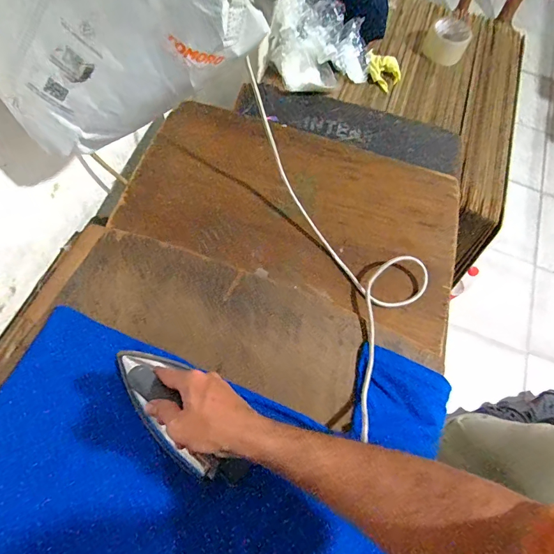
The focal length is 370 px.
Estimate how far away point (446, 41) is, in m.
0.80
